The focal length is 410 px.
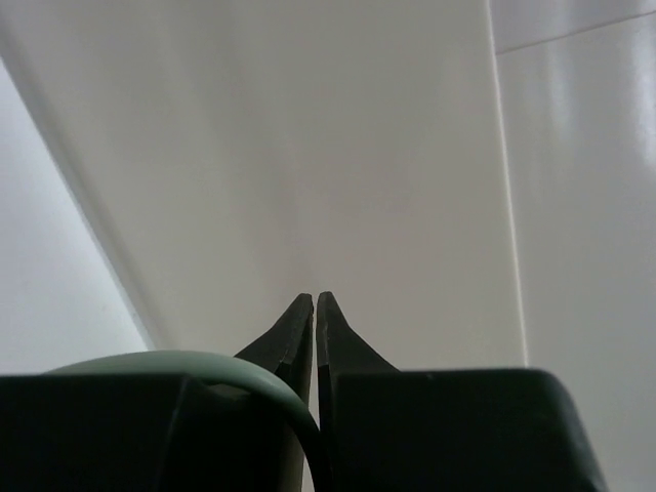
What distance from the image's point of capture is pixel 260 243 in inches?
21.23

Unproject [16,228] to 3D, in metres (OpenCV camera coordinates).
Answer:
(-0.358, -0.024, 0.457)

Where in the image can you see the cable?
(205, 368)

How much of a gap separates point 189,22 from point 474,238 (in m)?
0.403

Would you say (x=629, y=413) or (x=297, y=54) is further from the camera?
(x=629, y=413)

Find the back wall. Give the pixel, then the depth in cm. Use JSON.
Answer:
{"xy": [308, 155], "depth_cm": 47.5}

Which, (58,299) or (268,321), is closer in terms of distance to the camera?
(58,299)

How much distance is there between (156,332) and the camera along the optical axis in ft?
2.102

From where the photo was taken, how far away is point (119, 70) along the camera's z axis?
46.7 centimetres

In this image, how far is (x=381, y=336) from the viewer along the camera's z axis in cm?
57.4

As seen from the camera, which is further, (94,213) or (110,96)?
(94,213)

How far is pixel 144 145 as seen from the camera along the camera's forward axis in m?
0.505

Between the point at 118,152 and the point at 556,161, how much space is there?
523 millimetres

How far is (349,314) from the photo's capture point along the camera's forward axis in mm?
566

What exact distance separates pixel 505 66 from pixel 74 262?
561 millimetres

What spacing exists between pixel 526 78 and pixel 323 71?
0.680 ft

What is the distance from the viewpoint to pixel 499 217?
0.472 metres

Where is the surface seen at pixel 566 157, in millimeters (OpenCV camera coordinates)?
(253, -98, 430)

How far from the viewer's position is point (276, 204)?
20.09 inches
